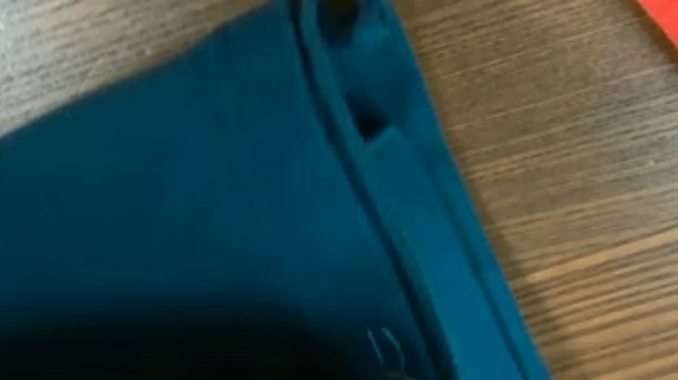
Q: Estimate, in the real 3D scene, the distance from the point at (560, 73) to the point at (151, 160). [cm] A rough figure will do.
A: 12cm
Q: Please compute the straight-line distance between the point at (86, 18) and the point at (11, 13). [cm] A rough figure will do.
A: 2cm
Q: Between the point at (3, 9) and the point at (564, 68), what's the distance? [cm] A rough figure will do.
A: 16cm
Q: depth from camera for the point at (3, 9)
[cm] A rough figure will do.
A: 19cm
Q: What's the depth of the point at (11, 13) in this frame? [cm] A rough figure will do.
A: 20cm
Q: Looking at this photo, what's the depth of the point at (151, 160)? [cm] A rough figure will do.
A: 19cm
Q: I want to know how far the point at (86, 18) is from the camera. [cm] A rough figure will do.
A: 19cm
